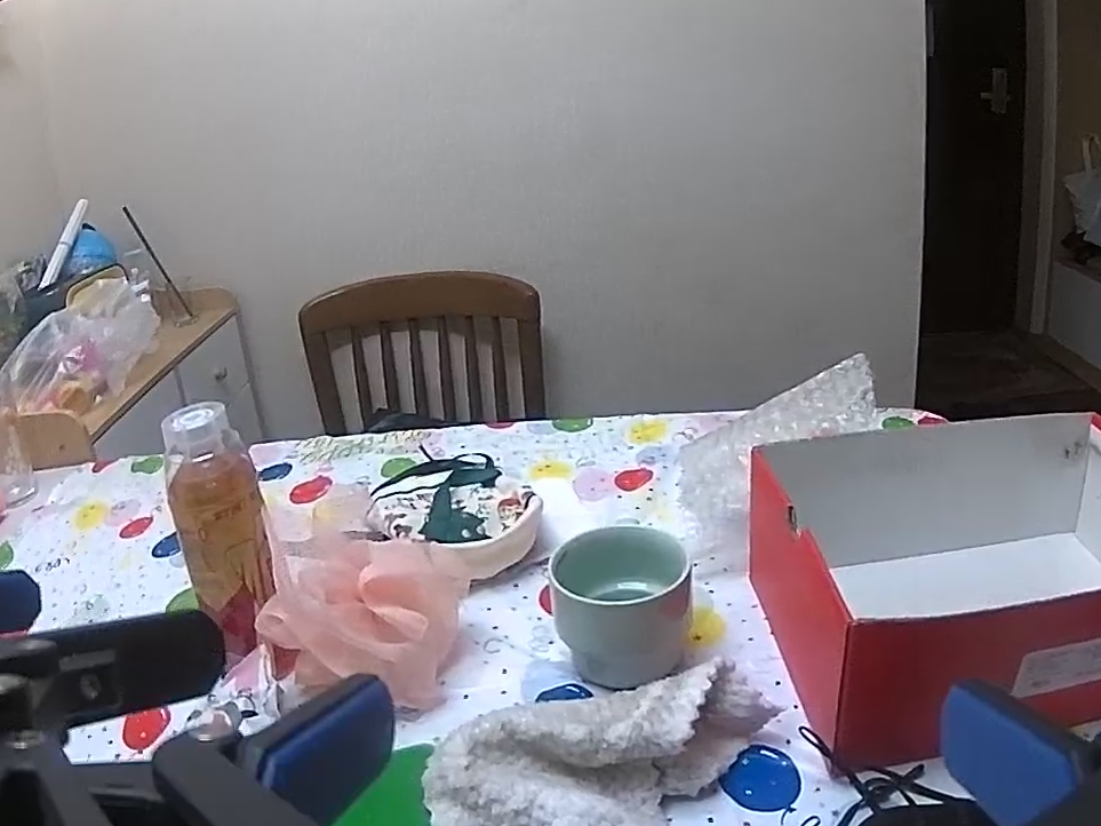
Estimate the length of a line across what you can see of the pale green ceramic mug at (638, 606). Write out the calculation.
Real span ≈ 7.9 cm
Edges: (553, 606), (689, 606)
Apparent span = 689 − 553 = 136 px
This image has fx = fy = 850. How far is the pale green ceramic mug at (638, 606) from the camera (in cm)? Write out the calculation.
Distance = focal length × real span / apparent span = 850 × 7.9 / 136 = 49.4 cm
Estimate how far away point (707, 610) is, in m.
0.58
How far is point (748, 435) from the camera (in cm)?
60.5
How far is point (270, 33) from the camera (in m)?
1.18
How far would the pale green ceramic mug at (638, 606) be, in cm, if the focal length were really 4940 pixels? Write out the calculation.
Distance = focal length × real span / apparent span = 4940 × 7.9 / 136 = 287.0 cm
